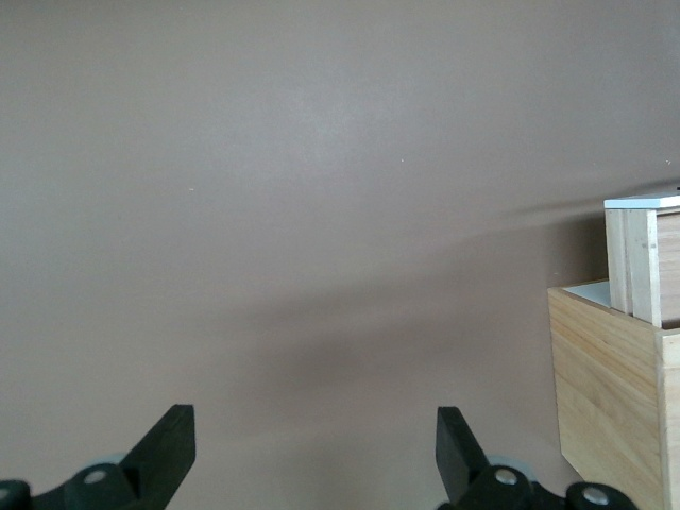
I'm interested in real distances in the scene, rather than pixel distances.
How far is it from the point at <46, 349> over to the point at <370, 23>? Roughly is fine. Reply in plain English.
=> Estimated: 63 cm.
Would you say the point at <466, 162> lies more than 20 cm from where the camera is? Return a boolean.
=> True
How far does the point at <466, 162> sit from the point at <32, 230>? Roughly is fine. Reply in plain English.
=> That's roughly 60 cm.
